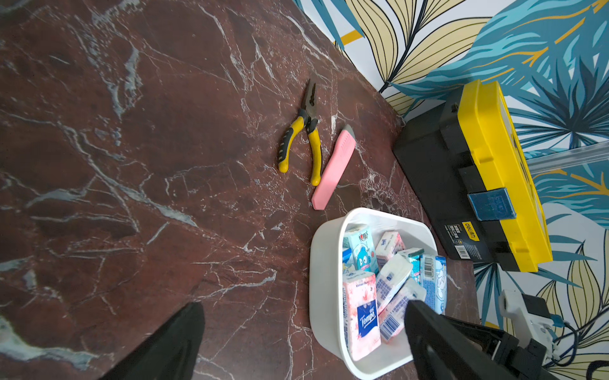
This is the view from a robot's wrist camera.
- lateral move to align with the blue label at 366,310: right 2.7 in
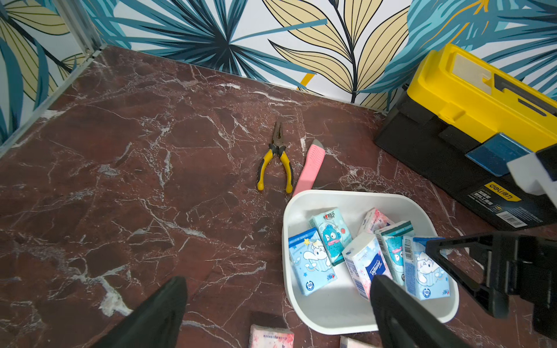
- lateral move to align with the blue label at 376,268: right 5.5 in
